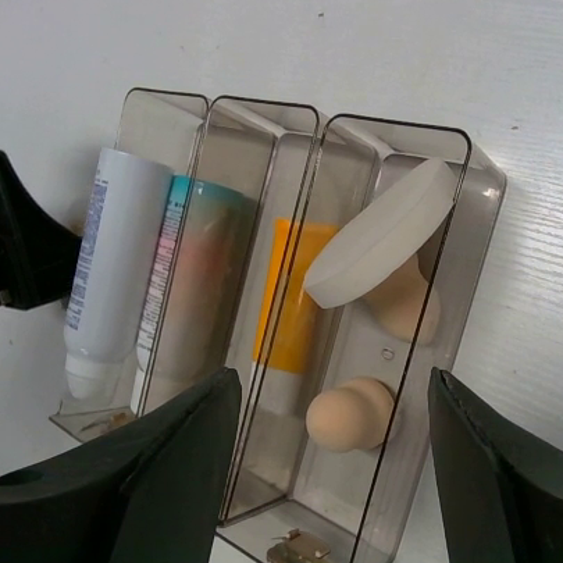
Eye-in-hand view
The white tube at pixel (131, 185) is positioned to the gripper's left.
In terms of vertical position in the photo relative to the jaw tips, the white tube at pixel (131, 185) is further up.
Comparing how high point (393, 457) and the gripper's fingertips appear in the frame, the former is lower.
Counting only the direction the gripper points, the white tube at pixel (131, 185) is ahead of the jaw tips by 18.5cm.
